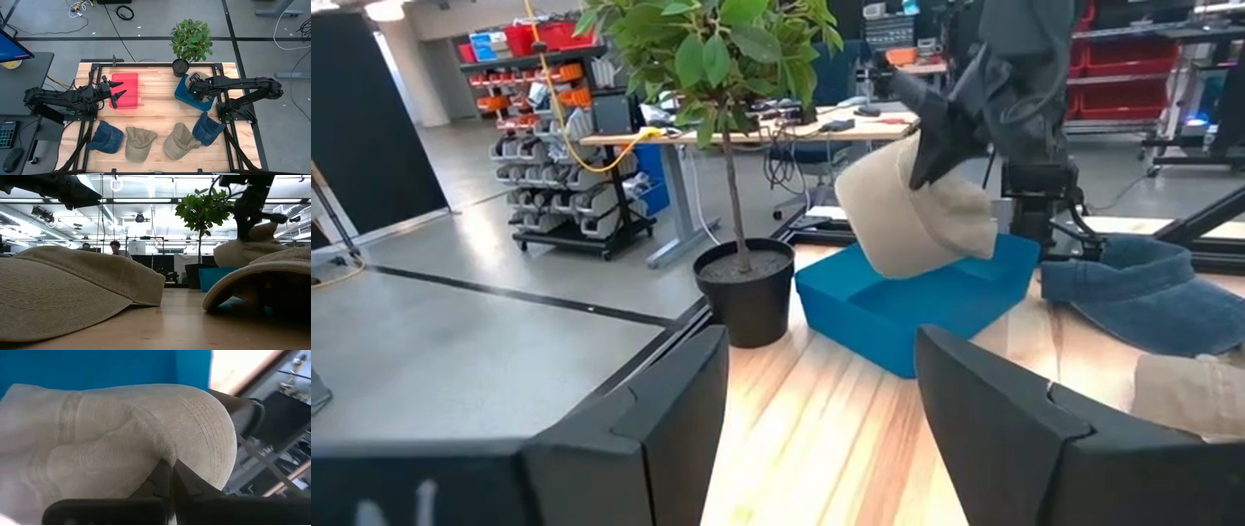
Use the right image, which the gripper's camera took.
distance from fingertips to the tan hat near [918, 212] (cm)? Just the number. Answer: 39.3
